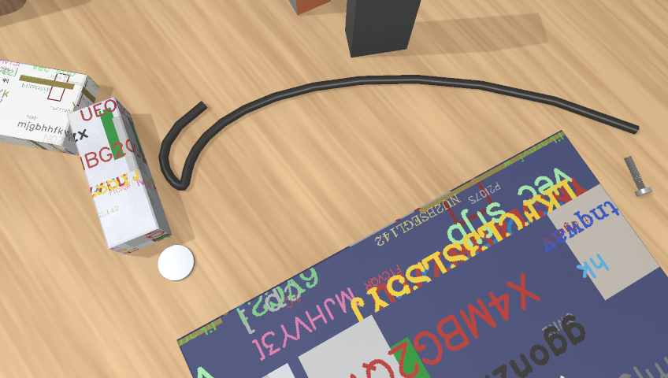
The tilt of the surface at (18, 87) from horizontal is 0°.
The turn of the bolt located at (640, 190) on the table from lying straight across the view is 75°.
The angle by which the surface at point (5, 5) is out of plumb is 0°.
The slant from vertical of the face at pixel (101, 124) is 90°.
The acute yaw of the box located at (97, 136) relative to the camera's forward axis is 27°.
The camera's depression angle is 74°.
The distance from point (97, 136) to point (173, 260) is 7.2 centimetres.
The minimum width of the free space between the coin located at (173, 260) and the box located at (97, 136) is 0.5 centimetres.
